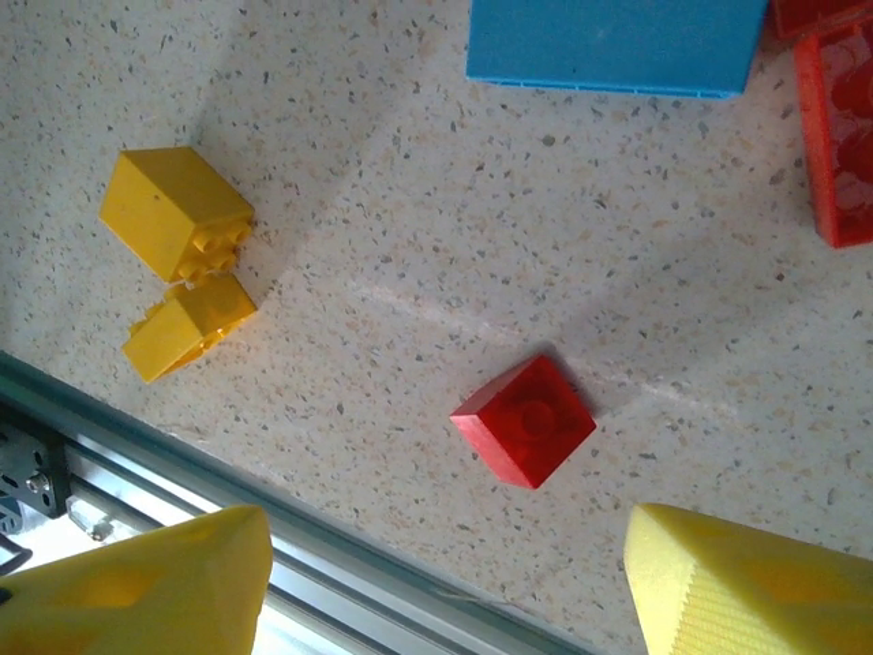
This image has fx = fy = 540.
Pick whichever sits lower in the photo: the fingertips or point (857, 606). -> Point (857, 606).
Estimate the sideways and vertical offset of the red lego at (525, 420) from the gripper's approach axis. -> 2.7 centimetres to the right and 3.1 centimetres down.
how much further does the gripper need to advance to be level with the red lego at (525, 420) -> About 7.7 centimetres.
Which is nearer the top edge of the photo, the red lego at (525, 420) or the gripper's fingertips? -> The red lego at (525, 420).
